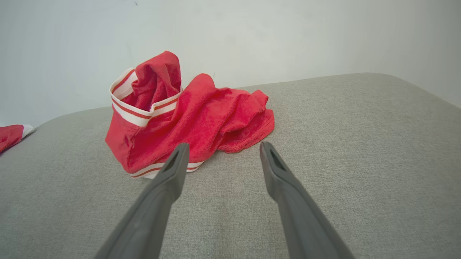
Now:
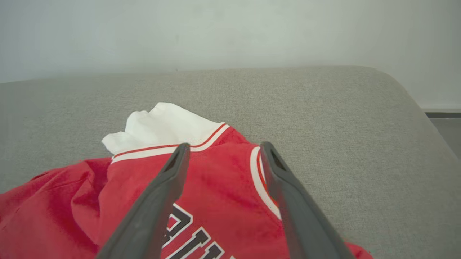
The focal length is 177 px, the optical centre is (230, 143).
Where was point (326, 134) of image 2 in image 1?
[339, 100]
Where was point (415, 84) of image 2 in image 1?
[424, 92]
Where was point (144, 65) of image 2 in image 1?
hidden
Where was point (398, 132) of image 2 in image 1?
[402, 95]
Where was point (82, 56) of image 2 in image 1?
hidden
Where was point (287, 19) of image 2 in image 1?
[295, 52]
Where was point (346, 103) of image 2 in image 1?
[352, 86]
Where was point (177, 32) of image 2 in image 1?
[215, 70]
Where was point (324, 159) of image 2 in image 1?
[340, 111]
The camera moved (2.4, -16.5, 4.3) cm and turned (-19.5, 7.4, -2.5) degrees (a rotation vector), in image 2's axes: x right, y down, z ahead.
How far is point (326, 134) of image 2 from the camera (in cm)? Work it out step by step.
Match in image 1: (339, 100)
Lens distortion: small
With the camera's turn undone = (339, 100) rotated by (19.5, -7.4, 2.5) degrees = (326, 39)
Disparity in y = 39 - 134 = -95 px
Pixels from centre = 39 - 143 = -104 px
Depth = (focal length * move down - pixels from centre * move ahead) / disparity = (177 * (-16.5) - (-104) * 4.3) / (-95) = (-2920.5 - (-447.2)) / (-95) = -2473.3 / (-95) = 26.0 cm
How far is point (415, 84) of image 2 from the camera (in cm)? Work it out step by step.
Match in image 1: (424, 92)
Lens distortion: too large to triangulate
Depth: about 54.6 cm
